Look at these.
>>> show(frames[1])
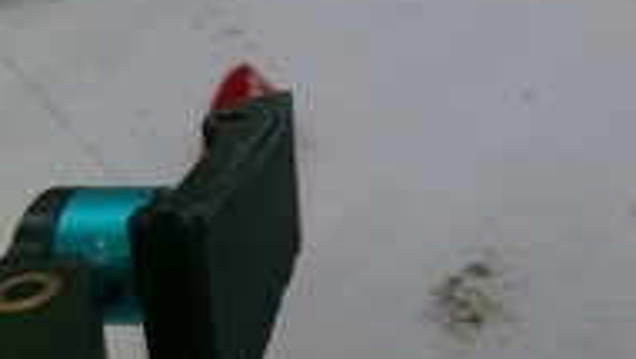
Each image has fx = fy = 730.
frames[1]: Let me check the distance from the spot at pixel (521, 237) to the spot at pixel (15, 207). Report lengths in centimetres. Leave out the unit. 15.2
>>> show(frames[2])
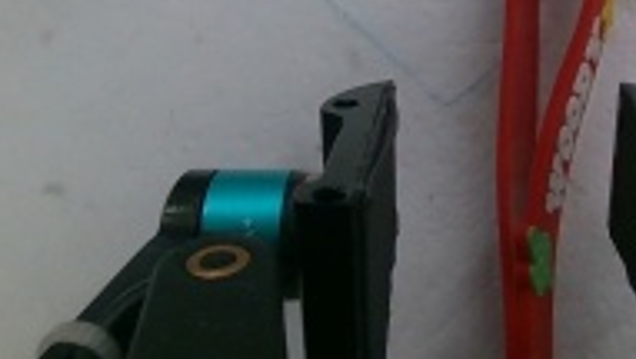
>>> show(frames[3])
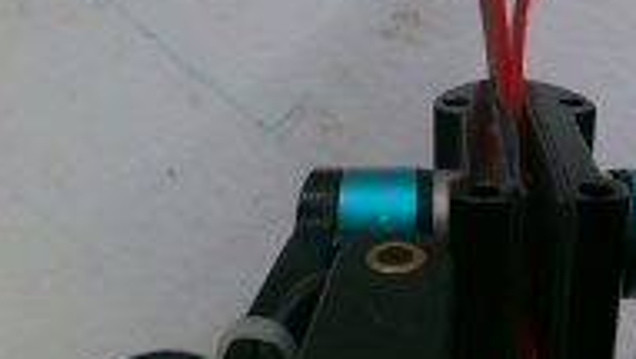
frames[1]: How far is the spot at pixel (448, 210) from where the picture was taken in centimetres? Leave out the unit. 20.8
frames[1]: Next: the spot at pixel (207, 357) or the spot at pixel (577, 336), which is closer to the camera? spot at pixel (207, 357)
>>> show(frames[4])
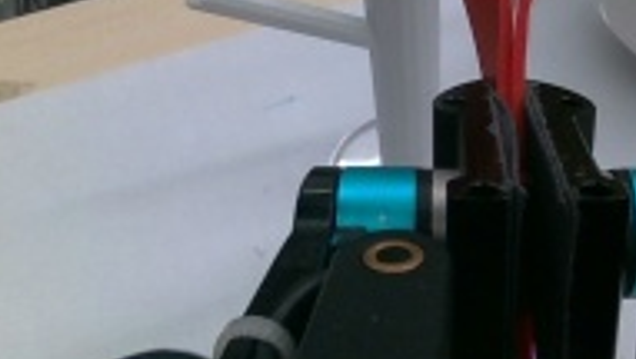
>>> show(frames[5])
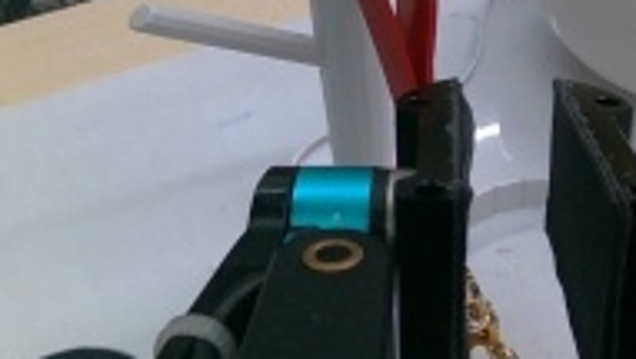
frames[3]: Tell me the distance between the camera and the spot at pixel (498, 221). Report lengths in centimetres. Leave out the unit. 7.9
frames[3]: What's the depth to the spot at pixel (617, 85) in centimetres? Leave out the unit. 15.9
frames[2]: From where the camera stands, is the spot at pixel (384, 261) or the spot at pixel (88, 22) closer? spot at pixel (384, 261)
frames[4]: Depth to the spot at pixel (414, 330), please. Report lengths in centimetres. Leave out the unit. 6.3
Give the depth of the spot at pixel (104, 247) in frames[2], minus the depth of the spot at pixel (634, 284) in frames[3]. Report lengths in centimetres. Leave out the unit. 5.5
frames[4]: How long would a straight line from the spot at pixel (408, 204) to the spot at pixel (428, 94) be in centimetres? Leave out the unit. 11.9
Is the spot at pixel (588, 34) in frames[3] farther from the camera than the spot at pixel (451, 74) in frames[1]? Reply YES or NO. NO
